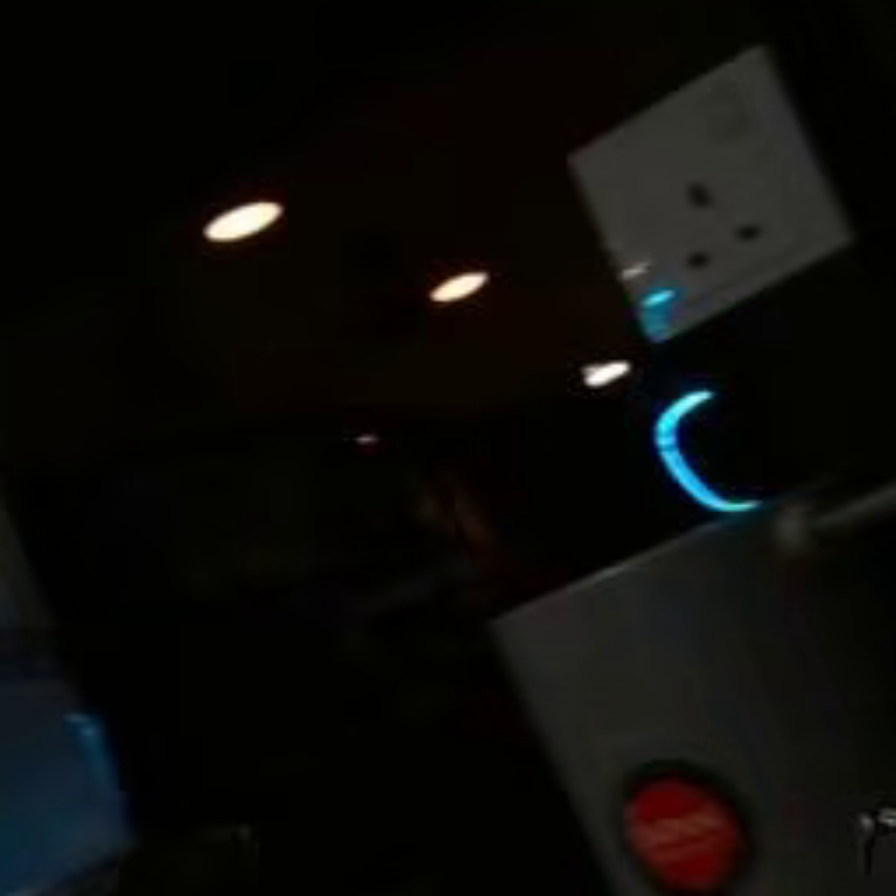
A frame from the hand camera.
5 centimeters wide hole, the wall socket pass or not
Options: No | Yes

No

In this picture, how far from the camera is the wall socket?
Options: 124.3 centimeters | 58.3 centimeters

58.3 centimeters

